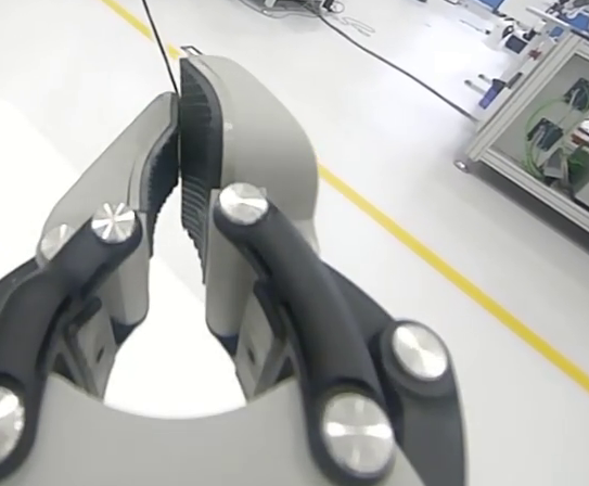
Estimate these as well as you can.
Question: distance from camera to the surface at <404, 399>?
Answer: The surface at <404, 399> has a depth from the camera of 0.08 metres.

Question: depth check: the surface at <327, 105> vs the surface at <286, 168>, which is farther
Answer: Of the surface at <327, 105> and the surface at <286, 168>, the one sitting further away is the surface at <327, 105>.

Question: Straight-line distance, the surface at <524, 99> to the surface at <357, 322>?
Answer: The 3D distance between the surface at <524, 99> and the surface at <357, 322> comes to 3.21 metres.

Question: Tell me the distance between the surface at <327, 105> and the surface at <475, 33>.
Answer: The straight-line distance between the surface at <327, 105> and the surface at <475, 33> is 4.41 metres.

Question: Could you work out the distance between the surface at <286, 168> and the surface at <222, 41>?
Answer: The surface at <286, 168> and the surface at <222, 41> are 3.01 metres apart.

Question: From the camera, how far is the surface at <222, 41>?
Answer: The camera sees the surface at <222, 41> at a depth of 2.82 metres.

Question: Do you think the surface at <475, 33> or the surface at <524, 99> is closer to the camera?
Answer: For the surface at <475, 33> versus the surface at <524, 99>, closer to the camera is the surface at <524, 99>.

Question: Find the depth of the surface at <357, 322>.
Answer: The surface at <357, 322> is at a depth of 0.08 metres.

